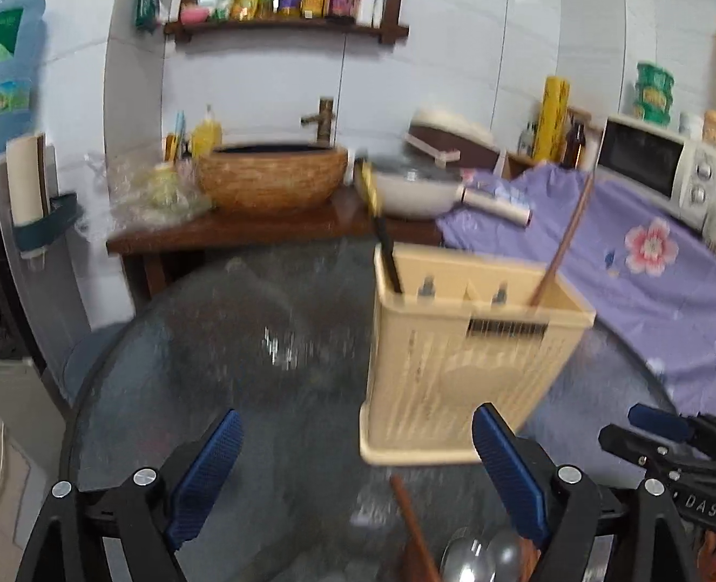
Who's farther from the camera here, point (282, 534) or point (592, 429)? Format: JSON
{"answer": "point (592, 429)"}

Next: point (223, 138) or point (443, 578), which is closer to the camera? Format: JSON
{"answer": "point (443, 578)"}

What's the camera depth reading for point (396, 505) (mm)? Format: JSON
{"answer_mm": 214}

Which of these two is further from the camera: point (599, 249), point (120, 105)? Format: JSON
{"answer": "point (599, 249)"}

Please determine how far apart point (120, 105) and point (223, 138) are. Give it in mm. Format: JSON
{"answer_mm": 411}

